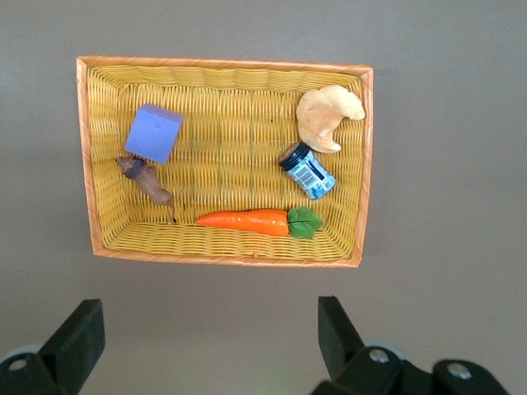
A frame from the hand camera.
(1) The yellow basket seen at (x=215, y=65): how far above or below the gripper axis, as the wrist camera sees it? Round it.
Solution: 16cm up
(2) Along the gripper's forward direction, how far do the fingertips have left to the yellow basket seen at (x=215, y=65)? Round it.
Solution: approximately 33cm
